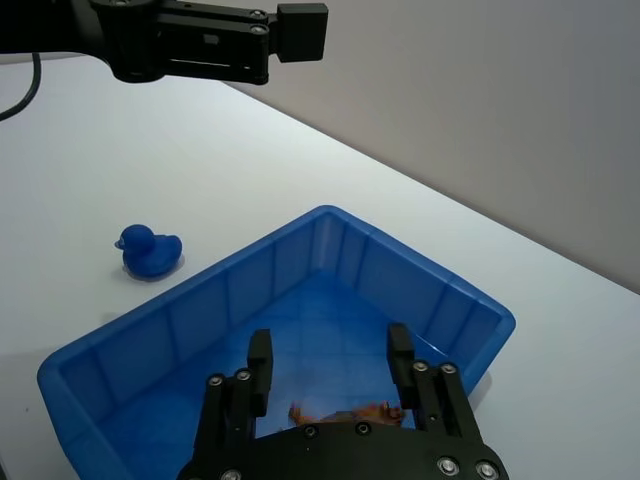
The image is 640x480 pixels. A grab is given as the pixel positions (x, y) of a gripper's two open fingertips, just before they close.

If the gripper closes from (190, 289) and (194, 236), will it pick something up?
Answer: No

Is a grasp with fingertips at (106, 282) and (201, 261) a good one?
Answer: No

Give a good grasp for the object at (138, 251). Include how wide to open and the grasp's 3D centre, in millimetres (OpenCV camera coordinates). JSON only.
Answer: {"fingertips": [[103, 265], [195, 245]], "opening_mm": 78, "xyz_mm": [-150, 14, 353]}

